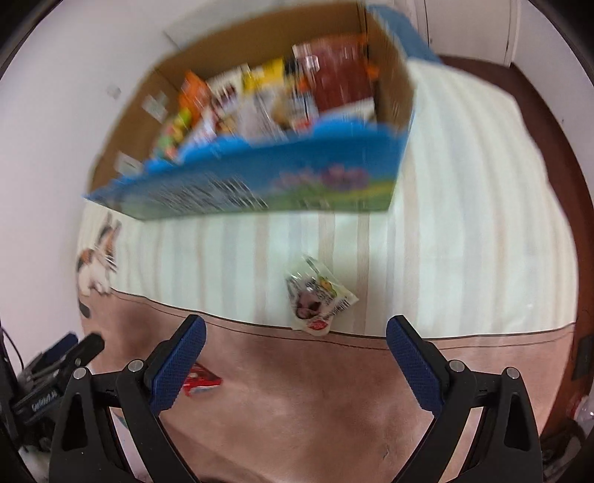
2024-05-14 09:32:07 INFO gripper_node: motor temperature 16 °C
1. Give me the depth of the white printed packet near (317,299). (in cm)
approx. 23.3 cm
2. Estimate how far from the lens the surface at (234,83) is. (in cm)
approx. 27.2 cm
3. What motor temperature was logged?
The logged motor temperature was 16 °C.
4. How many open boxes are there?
Just one
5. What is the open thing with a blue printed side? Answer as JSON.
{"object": "cardboard box"}
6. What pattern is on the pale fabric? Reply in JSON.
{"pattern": "stripes"}
7. For the red packet near (200,379) and the cream striped sheet near (463,223), how much farther from the camera is the first? (in cm)
approx. 6.8 cm
